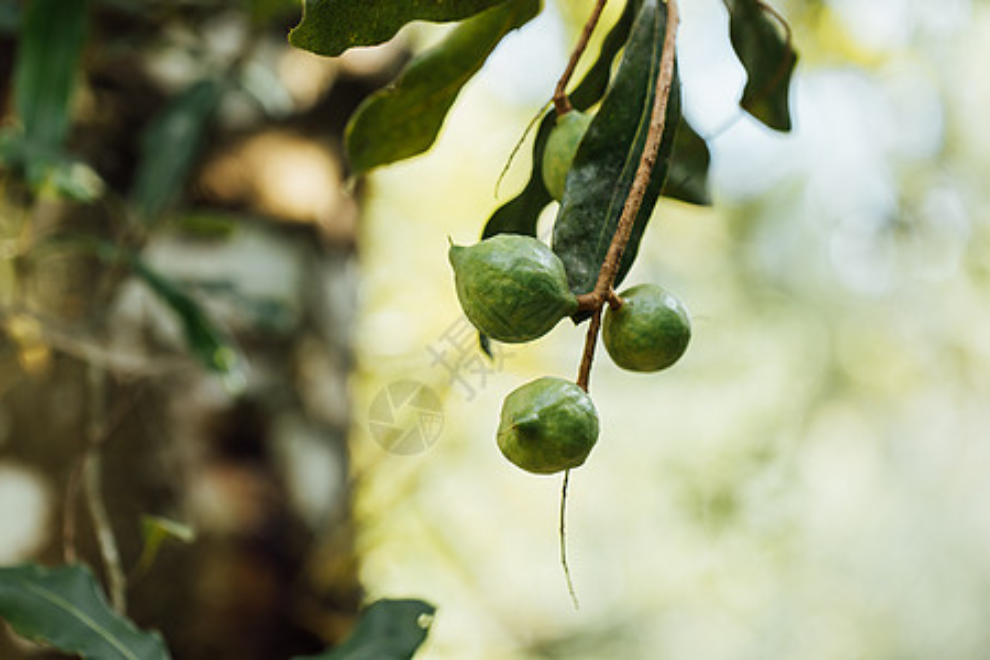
Please compare the surface at <548, 447> and the dark green leaf @ <174, 146> and say which is nearer to the camera.
surface at <548, 447>
Please compare the surface at <520, 419> and the surface at <170, 256> and say which is nearer to the camera.
surface at <520, 419>
Please compare the surface at <130, 84> and the green macadamia nut @ <511, 287> and say which is nearer to the camera.
green macadamia nut @ <511, 287>
Compute the norm of the vector from the dark green leaf @ <174, 146> to the green macadamia nut @ <511, 287>. Report lengths in cm. Leave out the unit.
41.1
